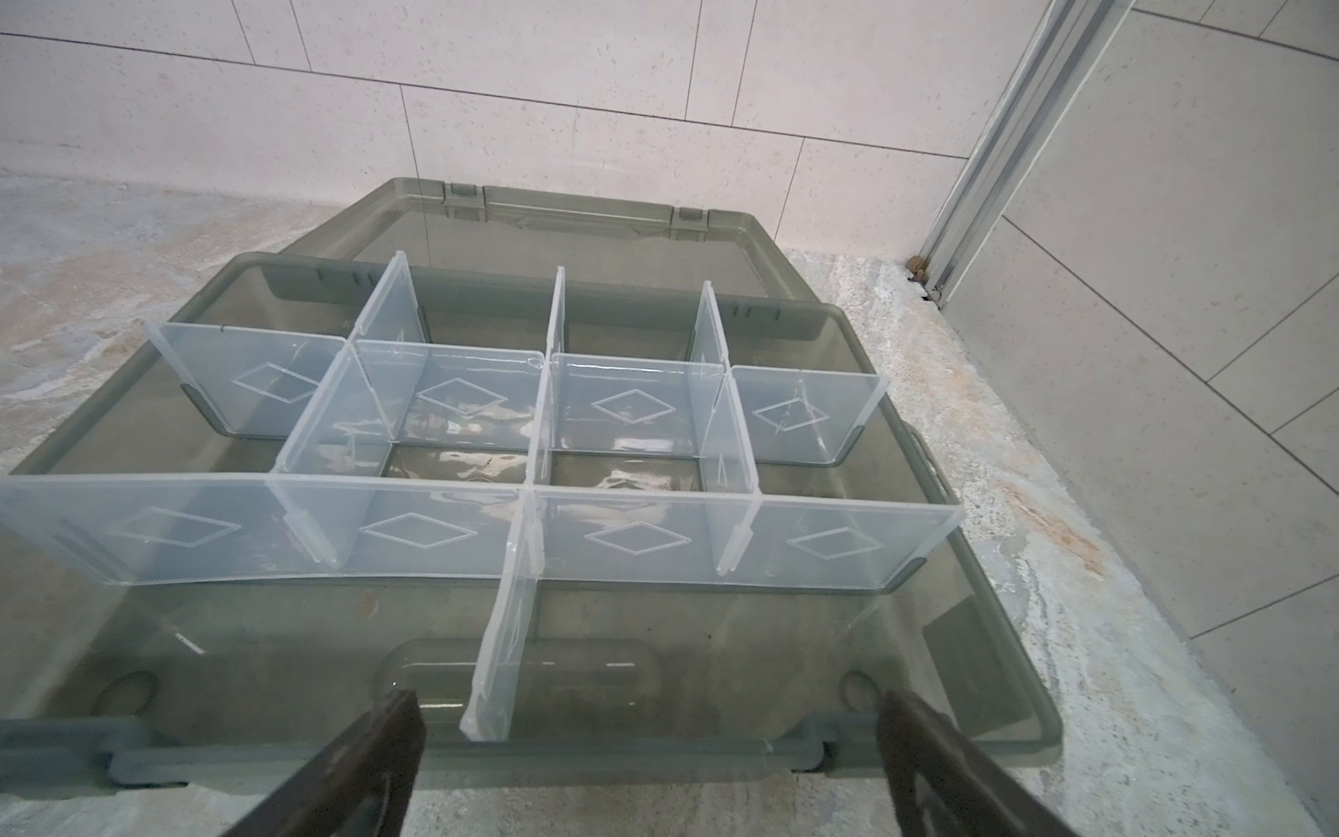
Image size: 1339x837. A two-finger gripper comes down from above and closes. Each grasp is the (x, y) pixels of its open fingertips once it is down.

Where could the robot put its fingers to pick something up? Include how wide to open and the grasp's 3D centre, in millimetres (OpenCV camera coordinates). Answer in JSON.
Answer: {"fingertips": [[652, 710], [653, 836]], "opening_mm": 29, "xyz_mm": [1, 87, 137]}

